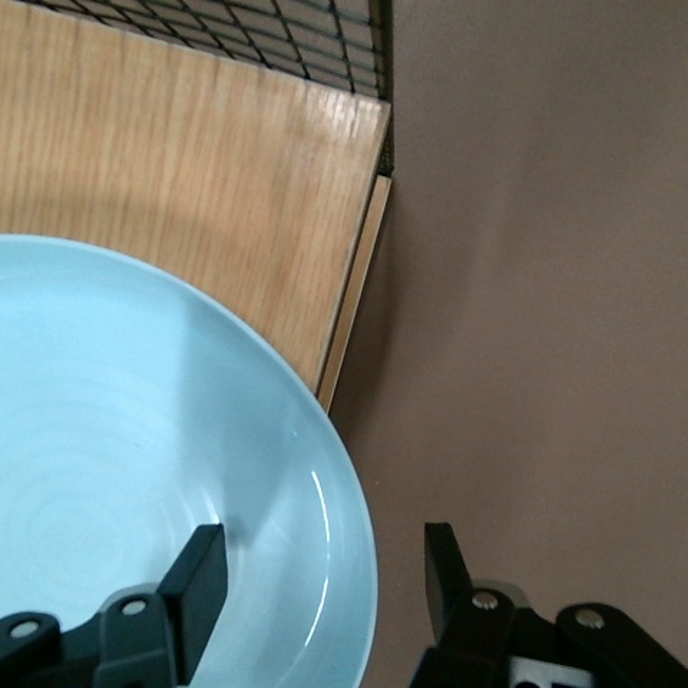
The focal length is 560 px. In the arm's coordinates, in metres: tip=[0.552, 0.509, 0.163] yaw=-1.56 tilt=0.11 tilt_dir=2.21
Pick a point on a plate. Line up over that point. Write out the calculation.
Plate: at (93, 412)
Spot straight below the gripper: (323, 548)
Gap right in the image ≈ -0.067 m
Gap up in the image ≈ 0.042 m
Image right, in the arm's axes = (cos(yaw), sin(yaw)) = (cos(-1.56), sin(-1.56)) = (0.011, -1.000)
Image up, in the arm's axes = (-sin(yaw), cos(yaw)) = (1.000, 0.011)
Move = gap right × image right + gap up × image up = -0.067 × (0.011, -1.000) + 0.042 × (1.000, 0.011) = (0.041, 0.067) m
Target = tip + move = (0.552, 0.509) + (0.041, 0.067) = (0.593, 0.576) m
Length of the move = √(0.041² + 0.067²) = 0.079 m
Already lined up (within 0.02 m)? 0.079 ≥ 0.02, so no
